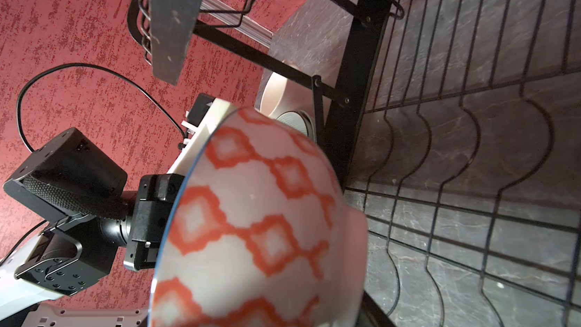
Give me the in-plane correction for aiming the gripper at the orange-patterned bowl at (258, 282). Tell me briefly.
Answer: Approximately 0.000 metres to the right and 0.032 metres up.
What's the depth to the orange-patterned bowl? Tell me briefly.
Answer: About 0.064 metres.
